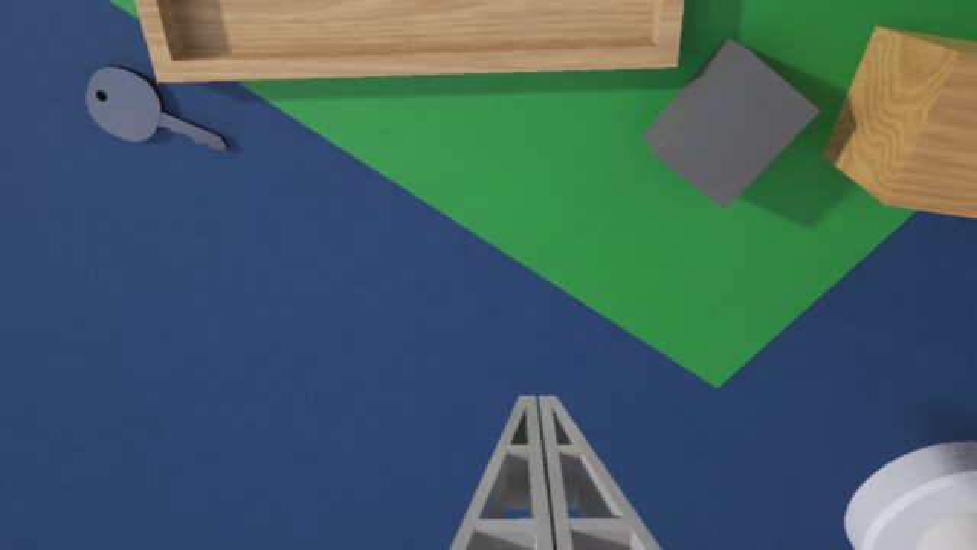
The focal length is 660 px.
What distance is the block at (728, 122) from the robot's fingertips? Answer: 113 millimeters
For a straight-on approach to the block at (912, 122), what lateral and vertical repositioning does the gripper need first? Answer: 112 millimeters to the right, then 65 millimeters up
from the fingertips, is the key under 79 millimeters away Answer: nope
Lateral offset, tool tip to point (686, 52)? Answer: 54 millimeters to the right
Robot, how far are your fingertips from point (759, 507)? Answer: 215 millimeters
how to center the jaws on point (429, 87)? left or right, up or down, how much Answer: 34 millimeters to the left, then 68 millimeters up
